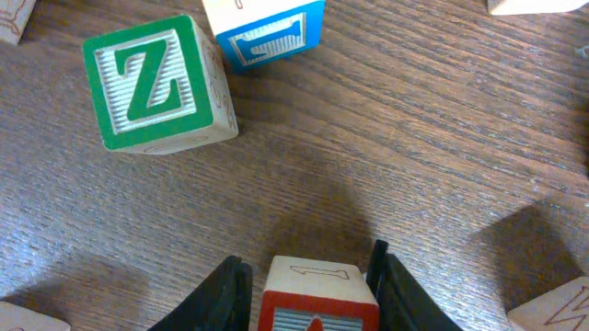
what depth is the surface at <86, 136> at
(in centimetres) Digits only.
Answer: 10.9
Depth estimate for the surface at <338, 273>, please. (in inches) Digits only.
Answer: 3.5
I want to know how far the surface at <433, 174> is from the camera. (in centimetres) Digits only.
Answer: 10.5
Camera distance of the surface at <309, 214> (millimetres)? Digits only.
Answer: 106
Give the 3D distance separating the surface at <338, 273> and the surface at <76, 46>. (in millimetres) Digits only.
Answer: 122
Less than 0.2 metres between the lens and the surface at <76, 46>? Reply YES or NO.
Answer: YES
